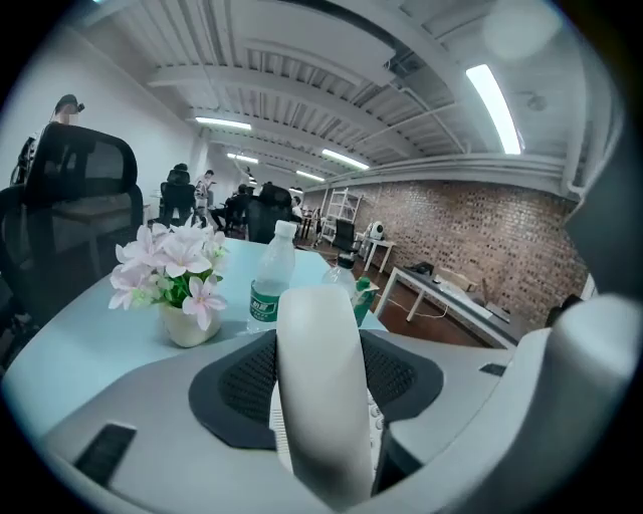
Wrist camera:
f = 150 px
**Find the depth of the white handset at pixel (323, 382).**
It's about 6.9 centimetres away.

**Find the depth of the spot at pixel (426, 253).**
It's about 275.5 centimetres away.

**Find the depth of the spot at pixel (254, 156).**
It's about 457.9 centimetres away.

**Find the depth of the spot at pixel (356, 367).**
It's about 7.4 centimetres away.

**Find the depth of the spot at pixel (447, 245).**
It's about 237.4 centimetres away.

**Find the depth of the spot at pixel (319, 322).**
It's about 9.0 centimetres away.

